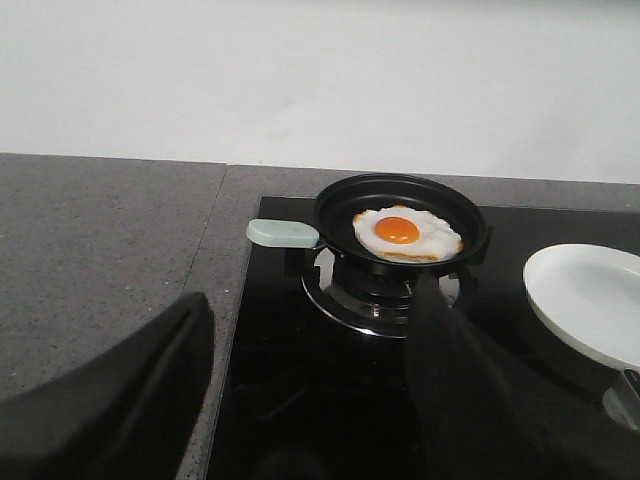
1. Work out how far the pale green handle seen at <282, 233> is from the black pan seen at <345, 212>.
4.8 inches
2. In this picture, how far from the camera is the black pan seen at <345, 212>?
19.8 inches
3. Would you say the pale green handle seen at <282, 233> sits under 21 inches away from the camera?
Yes
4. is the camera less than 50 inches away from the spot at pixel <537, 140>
Yes
